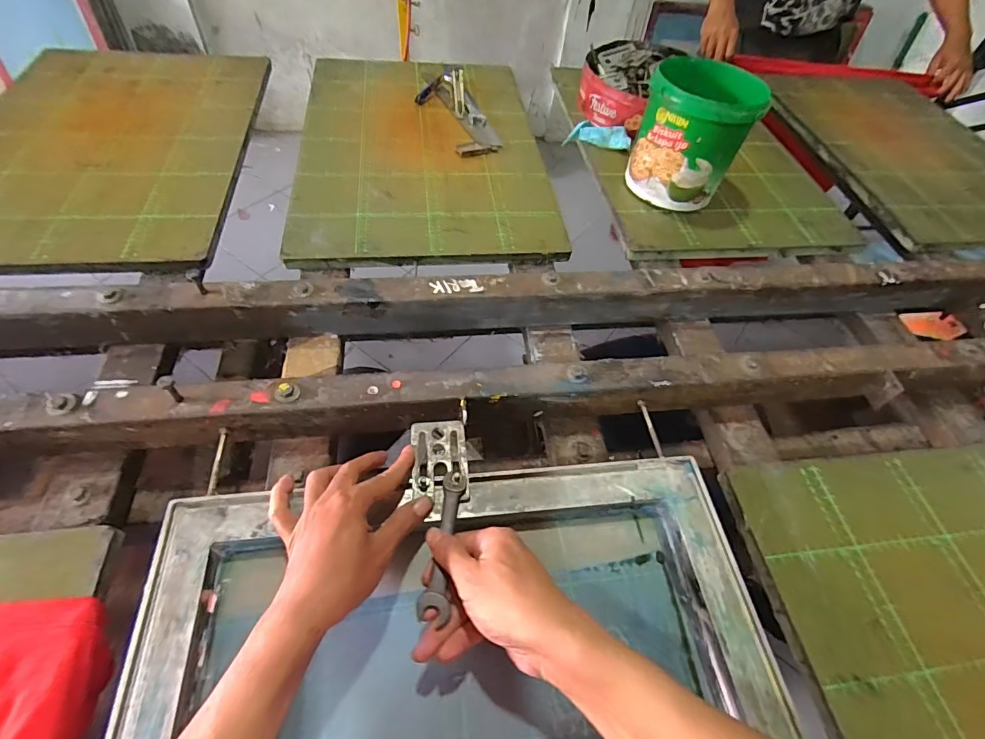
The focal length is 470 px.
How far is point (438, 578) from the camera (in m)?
0.387
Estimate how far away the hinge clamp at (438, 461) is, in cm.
44.1
